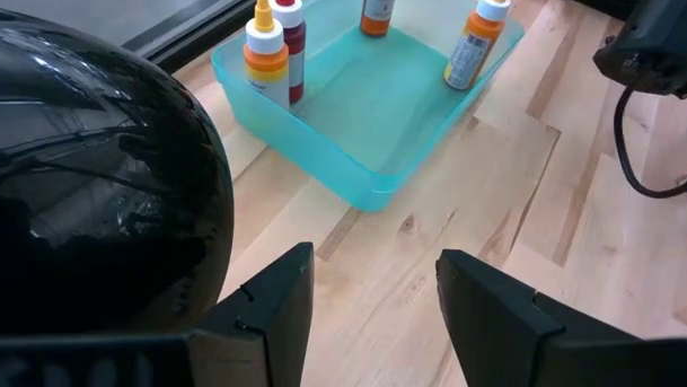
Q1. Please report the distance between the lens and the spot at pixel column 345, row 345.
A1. 24.9 centimeters

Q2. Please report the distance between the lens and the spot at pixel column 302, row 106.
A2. 36.2 centimeters

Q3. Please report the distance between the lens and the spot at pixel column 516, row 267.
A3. 29.4 centimeters

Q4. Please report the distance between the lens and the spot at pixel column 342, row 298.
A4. 26.6 centimeters

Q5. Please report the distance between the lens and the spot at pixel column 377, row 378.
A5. 24.0 centimeters

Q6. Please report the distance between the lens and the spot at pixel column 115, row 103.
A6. 10.2 centimeters

